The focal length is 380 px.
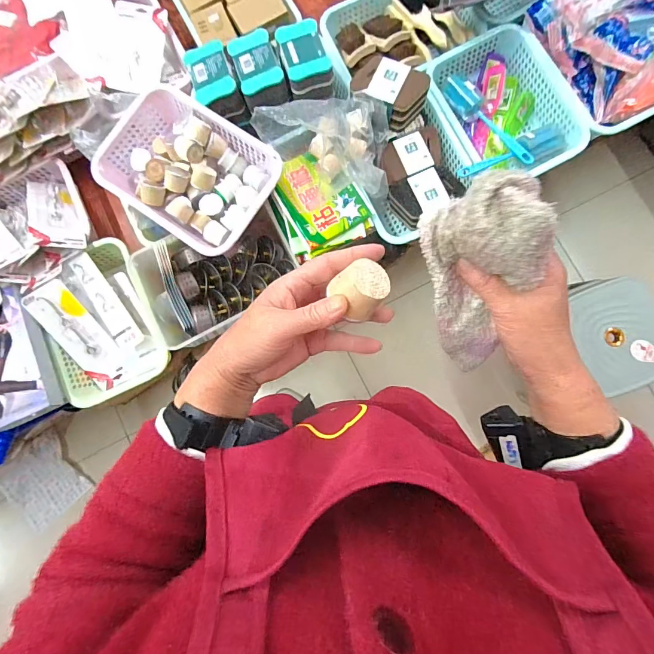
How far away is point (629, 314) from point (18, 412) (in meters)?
1.356

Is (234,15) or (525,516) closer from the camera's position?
(525,516)

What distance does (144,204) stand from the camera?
69.6 cm

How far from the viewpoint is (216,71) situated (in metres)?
0.702

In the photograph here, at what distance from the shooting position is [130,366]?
793mm

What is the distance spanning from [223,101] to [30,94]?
48.5cm

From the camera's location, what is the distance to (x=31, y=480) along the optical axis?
131.3 centimetres

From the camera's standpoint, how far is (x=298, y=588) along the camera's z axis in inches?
6.80

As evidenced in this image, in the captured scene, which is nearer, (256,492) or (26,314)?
(256,492)

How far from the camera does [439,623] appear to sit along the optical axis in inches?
6.32

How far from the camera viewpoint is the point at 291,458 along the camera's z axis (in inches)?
9.80

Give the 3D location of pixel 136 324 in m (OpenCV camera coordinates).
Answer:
(-0.400, -0.006, 0.793)

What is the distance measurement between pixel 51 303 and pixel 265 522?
0.741 metres

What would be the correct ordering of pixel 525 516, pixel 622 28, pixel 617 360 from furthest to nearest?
pixel 617 360 → pixel 622 28 → pixel 525 516

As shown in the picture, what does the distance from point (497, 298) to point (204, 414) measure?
0.250 m

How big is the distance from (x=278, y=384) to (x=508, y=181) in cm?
109.5

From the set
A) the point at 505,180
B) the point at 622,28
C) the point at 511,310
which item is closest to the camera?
the point at 505,180

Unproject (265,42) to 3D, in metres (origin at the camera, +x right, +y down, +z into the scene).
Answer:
(-0.113, -0.520, 0.692)

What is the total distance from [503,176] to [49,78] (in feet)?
3.541

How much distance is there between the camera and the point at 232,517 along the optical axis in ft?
0.687

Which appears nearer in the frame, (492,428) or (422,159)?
(492,428)

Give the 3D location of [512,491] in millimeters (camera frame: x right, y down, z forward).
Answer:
(114, 101, 232)

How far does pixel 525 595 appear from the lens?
0.546 feet
